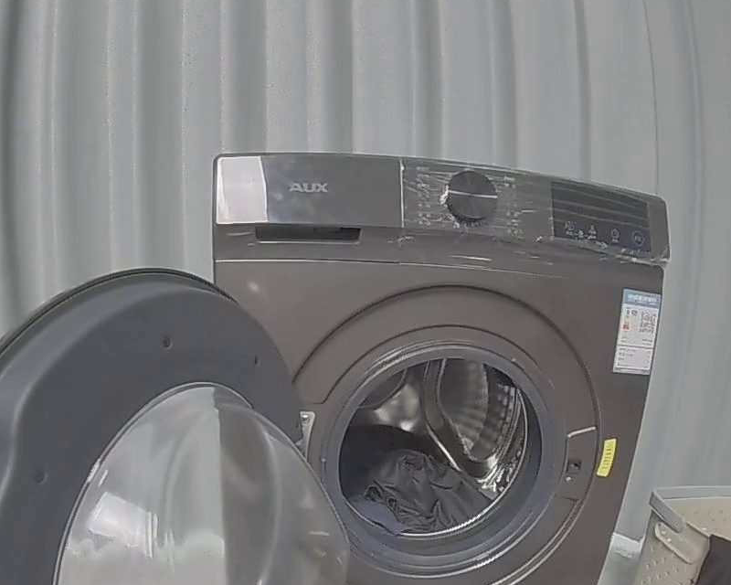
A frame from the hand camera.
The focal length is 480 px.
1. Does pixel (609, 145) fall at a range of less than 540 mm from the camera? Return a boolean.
False
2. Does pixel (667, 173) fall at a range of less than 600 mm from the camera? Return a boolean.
False
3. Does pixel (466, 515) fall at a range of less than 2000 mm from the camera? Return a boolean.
True
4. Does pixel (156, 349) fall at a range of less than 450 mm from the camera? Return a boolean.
True
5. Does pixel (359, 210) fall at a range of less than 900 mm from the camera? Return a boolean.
True
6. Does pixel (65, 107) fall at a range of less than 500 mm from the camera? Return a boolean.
False
